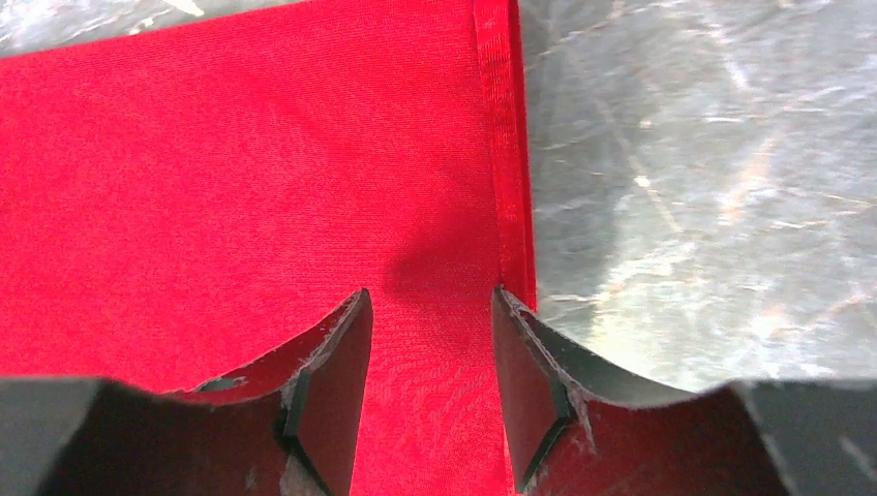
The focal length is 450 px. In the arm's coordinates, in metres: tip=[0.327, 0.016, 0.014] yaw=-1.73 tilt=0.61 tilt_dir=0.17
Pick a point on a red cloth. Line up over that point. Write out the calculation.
Red cloth: pixel (263, 159)
Spot straight below the gripper: (437, 290)
Error right in the image: about -0.063 m
Error up in the image: about 0.044 m
Image right, in the arm's axes = (cos(yaw), sin(yaw)) = (cos(-1.73), sin(-1.73)) = (-0.159, -0.987)
Image up, in the arm's axes = (-sin(yaw), cos(yaw)) = (0.987, -0.159)
Move = error right * image right + error up * image up = -0.063 * (-0.159, -0.987) + 0.044 * (0.987, -0.159) = (0.053, 0.055) m
Target = tip + move = (0.327, 0.016) + (0.053, 0.055) = (0.380, 0.071) m
Distance to move = sqrt(0.053^2 + 0.055^2) = 0.076 m
Lined up to begin with (within 0.02 m)? 0.076 >= 0.02, so no
